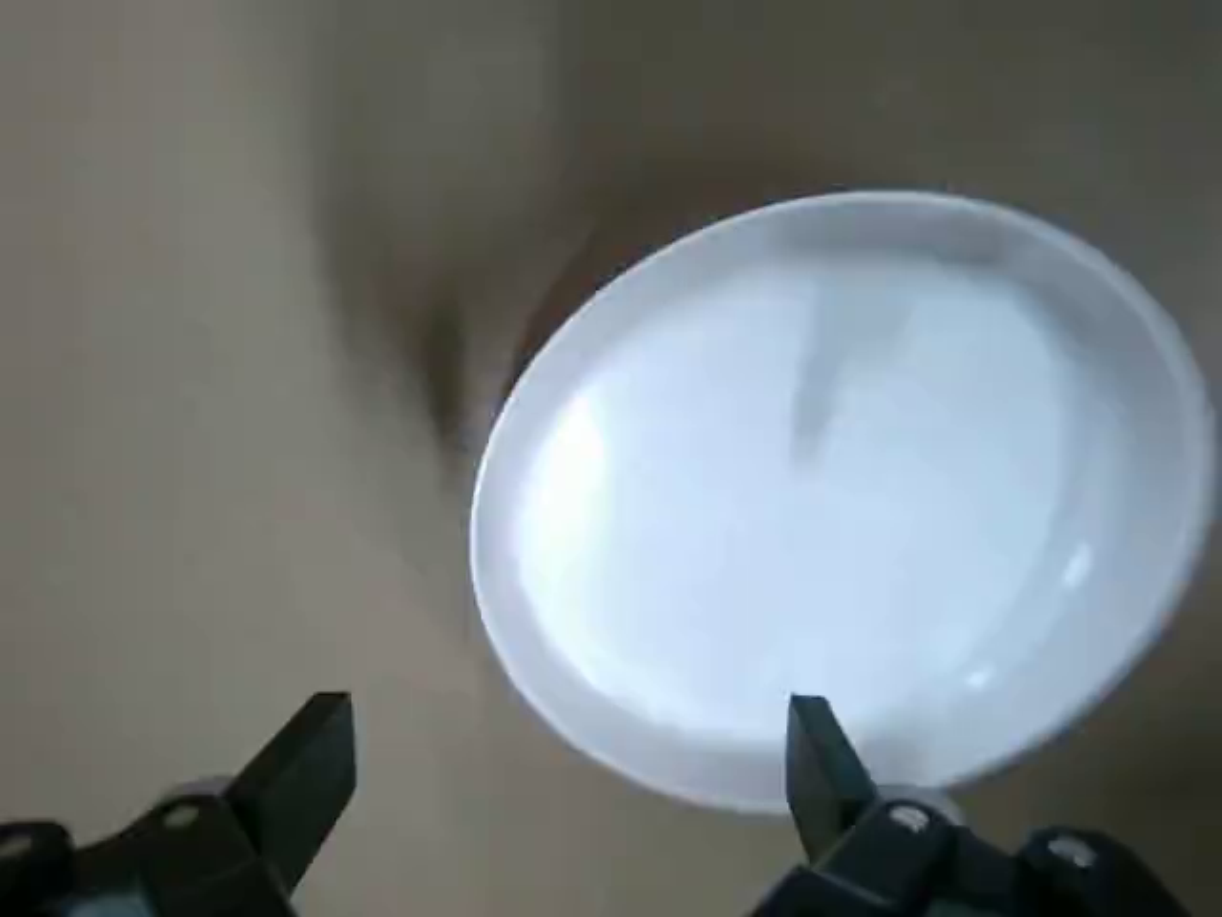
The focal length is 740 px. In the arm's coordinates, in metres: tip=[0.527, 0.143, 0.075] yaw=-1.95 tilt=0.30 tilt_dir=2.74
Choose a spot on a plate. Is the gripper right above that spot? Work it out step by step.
Plate: pixel (867, 449)
Spot straight below the gripper: (592, 532)
Offset right in the image ≈ 0.080 m
Offset up in the image ≈ 0.026 m
Image right, in the arm's axes = (cos(yaw), sin(yaw)) = (cos(-1.95), sin(-1.95)) = (-0.370, -0.929)
Image up, in the arm's axes = (-sin(yaw), cos(yaw)) = (0.929, -0.370)
Move = offset right * image right + offset up * image up = 0.080 * (-0.370, -0.929) + 0.026 * (0.929, -0.370) = (-0.005, -0.084) m
Target = tip + move = (0.527, 0.143) + (-0.005, -0.084) = (0.522, 0.059) m
Distance to move = sqrt((-0.005)^2 + (-0.084)^2) = 0.084 m
Lined up (within 0.02 m)? 0.084 >= 0.02, so no
